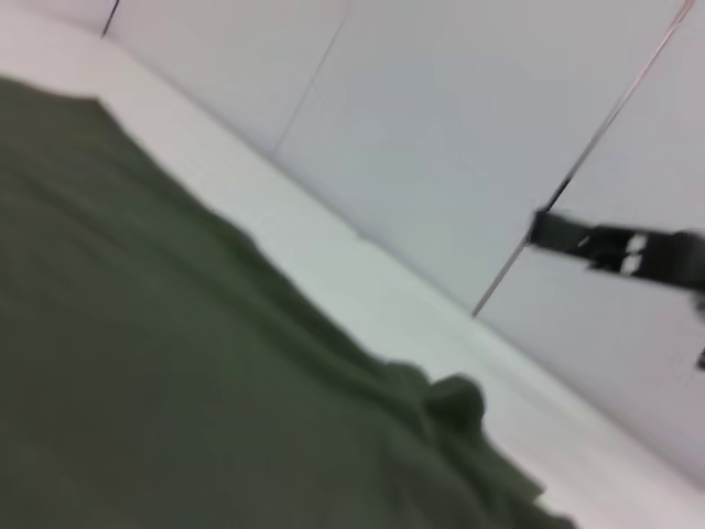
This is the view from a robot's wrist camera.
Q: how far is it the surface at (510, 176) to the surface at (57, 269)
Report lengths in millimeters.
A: The distance from the surface at (510, 176) to the surface at (57, 269) is 595 mm.
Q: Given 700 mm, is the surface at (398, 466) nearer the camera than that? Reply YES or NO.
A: YES
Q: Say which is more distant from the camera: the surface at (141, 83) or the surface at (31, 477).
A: Measured from the camera, the farther of the surface at (141, 83) and the surface at (31, 477) is the surface at (141, 83).
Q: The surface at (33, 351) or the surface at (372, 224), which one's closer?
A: Between the surface at (33, 351) and the surface at (372, 224), the nearer to the camera turns out to be the surface at (33, 351).
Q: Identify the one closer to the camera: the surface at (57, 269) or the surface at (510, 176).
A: Of the two, the surface at (57, 269) and the surface at (510, 176), the one nearest the camera is the surface at (57, 269).
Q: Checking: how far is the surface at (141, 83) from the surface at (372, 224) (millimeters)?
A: The actual distance between the surface at (141, 83) and the surface at (372, 224) is close to 398 mm.
